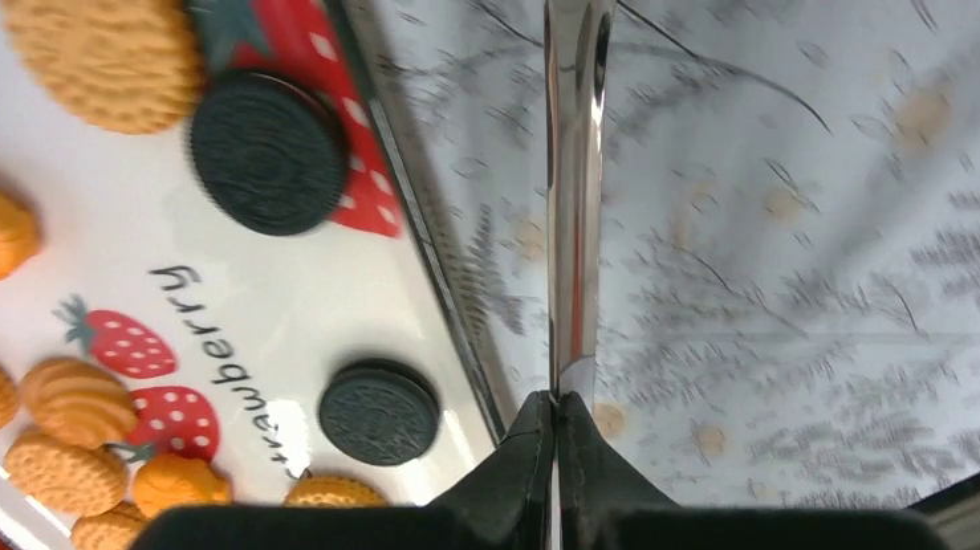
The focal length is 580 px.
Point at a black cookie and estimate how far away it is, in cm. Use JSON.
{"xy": [267, 133], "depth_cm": 15.5}
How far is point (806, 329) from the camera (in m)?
0.196
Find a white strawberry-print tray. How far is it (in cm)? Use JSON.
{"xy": [220, 312], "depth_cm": 20.6}
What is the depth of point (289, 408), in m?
0.231
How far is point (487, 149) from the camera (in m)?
0.170
